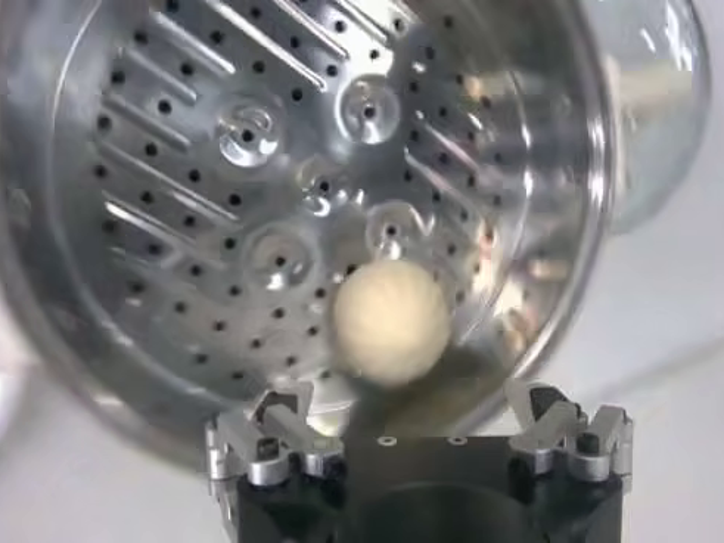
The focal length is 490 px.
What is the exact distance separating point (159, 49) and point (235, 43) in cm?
3.7

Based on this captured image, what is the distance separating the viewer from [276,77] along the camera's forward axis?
26.3 cm

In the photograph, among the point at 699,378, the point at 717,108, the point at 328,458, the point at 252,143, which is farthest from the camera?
the point at 699,378

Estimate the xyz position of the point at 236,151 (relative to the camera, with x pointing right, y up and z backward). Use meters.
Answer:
(-0.067, 0.064, -0.266)

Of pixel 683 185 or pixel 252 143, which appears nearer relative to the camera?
pixel 252 143

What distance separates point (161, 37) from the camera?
0.809ft

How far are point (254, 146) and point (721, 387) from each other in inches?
24.89

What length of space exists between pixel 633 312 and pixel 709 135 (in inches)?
8.26

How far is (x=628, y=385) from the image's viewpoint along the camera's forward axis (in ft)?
1.81

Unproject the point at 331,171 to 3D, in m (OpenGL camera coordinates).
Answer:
(-0.017, 0.057, -0.281)

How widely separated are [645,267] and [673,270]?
49 millimetres

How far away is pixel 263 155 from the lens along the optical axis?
0.27 meters

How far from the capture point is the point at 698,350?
0.58 m

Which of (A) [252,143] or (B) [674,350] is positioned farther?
(B) [674,350]

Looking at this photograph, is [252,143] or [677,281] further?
[677,281]

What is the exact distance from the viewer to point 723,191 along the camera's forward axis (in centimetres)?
53.6

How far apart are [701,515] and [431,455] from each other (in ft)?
1.55

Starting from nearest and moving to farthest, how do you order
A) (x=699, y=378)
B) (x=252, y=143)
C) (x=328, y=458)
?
(x=328, y=458) < (x=252, y=143) < (x=699, y=378)

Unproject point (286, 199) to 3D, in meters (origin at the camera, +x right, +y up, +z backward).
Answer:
(-0.042, 0.040, -0.277)

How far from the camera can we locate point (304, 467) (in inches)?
5.95

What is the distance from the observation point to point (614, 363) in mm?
538

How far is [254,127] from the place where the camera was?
0.871 ft

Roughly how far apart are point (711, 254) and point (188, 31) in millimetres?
597
